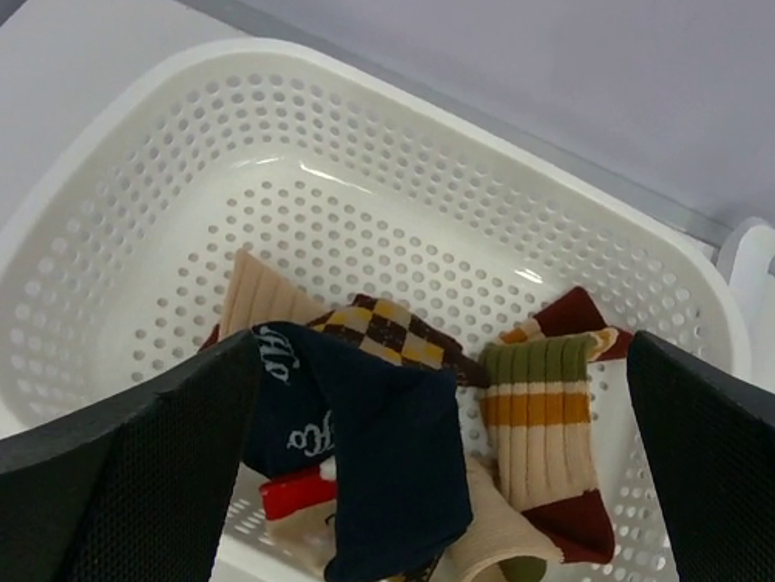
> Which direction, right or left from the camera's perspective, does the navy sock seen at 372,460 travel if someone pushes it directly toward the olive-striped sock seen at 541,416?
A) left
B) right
B
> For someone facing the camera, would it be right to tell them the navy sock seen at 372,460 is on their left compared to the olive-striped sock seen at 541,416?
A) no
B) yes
A
